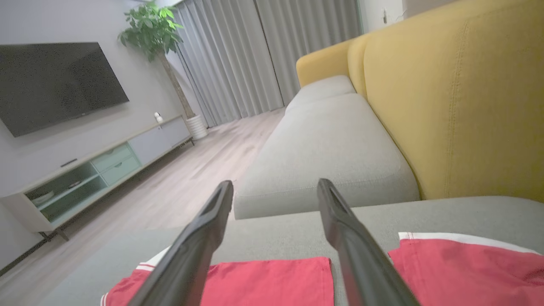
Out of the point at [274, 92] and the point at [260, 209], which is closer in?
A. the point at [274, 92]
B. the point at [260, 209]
B
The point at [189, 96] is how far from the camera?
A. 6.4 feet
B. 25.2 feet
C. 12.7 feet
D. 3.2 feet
C
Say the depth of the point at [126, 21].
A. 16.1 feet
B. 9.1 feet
B
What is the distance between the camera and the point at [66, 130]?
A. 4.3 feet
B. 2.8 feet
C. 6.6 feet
C
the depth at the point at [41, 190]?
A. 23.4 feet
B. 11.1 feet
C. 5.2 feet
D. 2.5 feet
C
